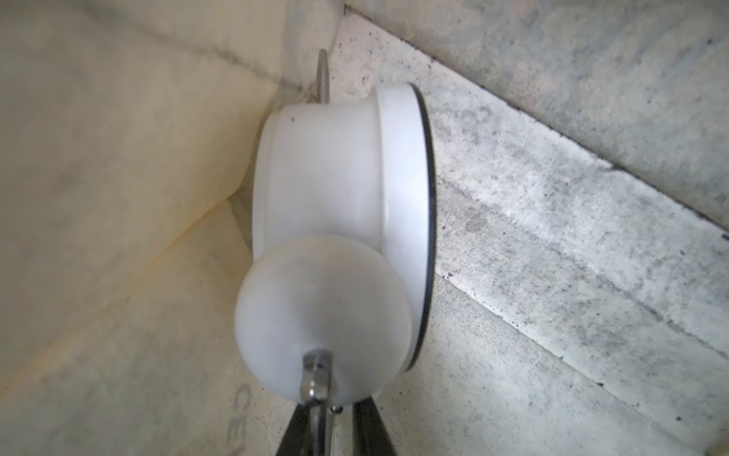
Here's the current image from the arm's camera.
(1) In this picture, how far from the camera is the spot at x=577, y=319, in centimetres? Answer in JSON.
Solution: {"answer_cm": 18.4}
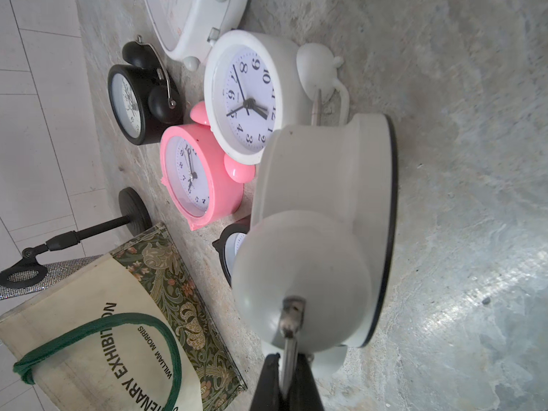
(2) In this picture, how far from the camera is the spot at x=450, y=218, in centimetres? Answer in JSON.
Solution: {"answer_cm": 15.2}
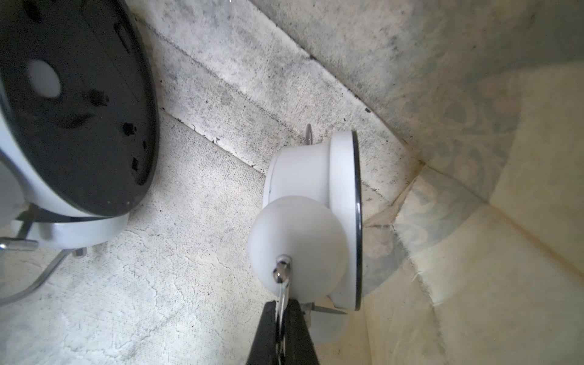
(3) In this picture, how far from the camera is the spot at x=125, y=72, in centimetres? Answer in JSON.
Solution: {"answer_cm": 13.5}
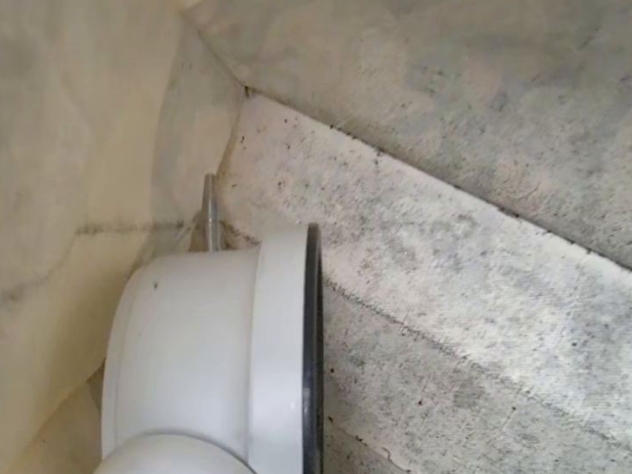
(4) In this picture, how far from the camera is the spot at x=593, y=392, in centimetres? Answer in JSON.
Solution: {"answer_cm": 21.3}
